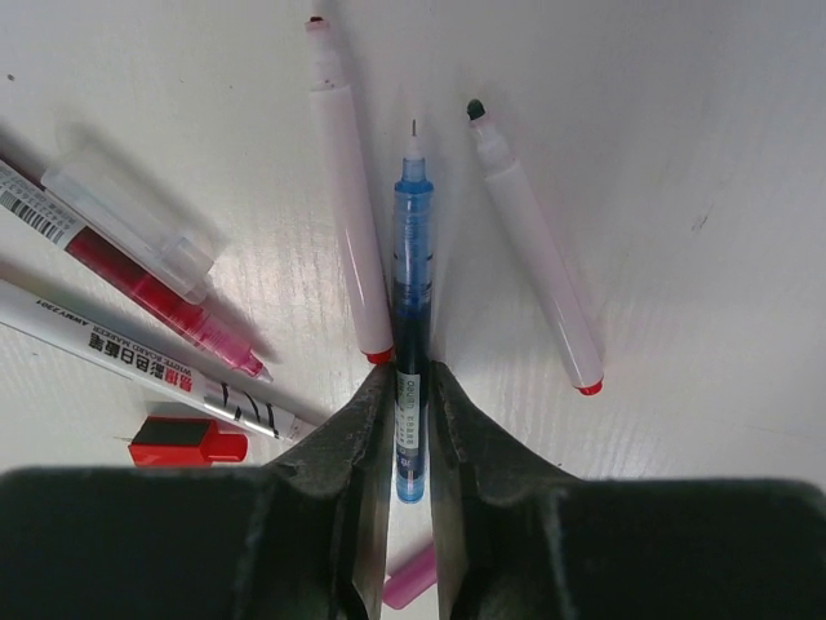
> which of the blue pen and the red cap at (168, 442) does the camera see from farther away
red cap
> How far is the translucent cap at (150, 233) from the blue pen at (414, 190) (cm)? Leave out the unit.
6.6
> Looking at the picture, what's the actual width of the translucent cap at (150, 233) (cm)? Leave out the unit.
1.5
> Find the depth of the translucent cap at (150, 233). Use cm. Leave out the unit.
12.2
